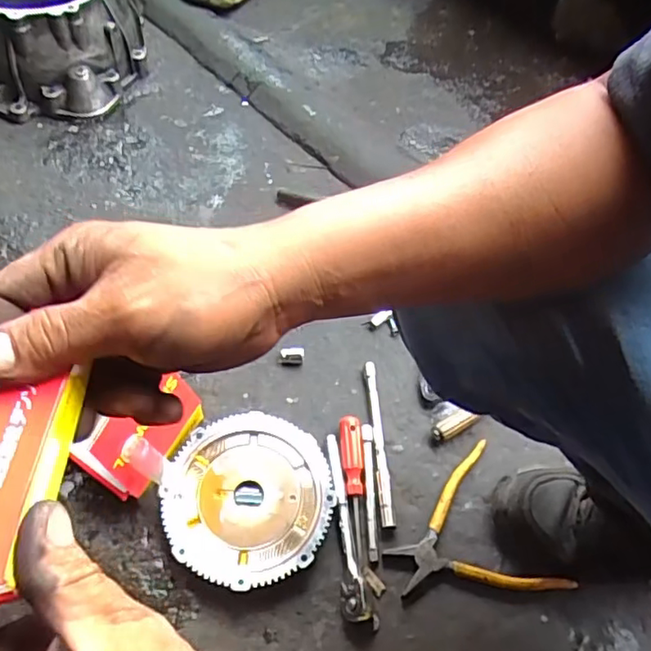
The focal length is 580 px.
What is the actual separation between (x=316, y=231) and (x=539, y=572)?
54.4 cm

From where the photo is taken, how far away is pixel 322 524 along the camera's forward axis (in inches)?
25.08

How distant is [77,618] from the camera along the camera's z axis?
0.19m

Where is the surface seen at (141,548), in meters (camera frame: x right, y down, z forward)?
(-0.197, 0.238, 0.630)

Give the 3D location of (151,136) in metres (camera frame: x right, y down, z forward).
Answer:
(-0.301, -0.328, 0.990)

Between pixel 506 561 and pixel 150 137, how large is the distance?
838 mm

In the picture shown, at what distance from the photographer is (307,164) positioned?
3.265 ft

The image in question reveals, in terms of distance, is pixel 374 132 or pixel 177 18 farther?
pixel 177 18

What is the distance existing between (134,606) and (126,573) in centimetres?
47.9

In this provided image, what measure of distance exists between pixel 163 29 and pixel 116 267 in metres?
1.14

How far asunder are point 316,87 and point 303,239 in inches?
38.17

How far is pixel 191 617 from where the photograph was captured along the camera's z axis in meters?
0.60

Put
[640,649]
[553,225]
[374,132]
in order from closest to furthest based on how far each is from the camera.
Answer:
[553,225]
[640,649]
[374,132]

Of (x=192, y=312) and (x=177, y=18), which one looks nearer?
(x=192, y=312)

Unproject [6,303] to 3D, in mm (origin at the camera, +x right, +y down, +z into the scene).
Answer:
(-131, -9, 237)

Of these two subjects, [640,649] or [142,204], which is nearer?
[640,649]

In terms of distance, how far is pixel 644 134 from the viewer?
0.29 meters

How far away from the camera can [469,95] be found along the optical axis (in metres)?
1.19

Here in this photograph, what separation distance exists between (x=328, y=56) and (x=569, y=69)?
0.57m

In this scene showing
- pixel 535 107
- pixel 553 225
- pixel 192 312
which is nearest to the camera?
pixel 192 312

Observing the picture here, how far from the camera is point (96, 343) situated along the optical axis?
0.22 meters

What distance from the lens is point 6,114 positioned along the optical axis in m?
0.98

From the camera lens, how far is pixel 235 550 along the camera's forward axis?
0.62m
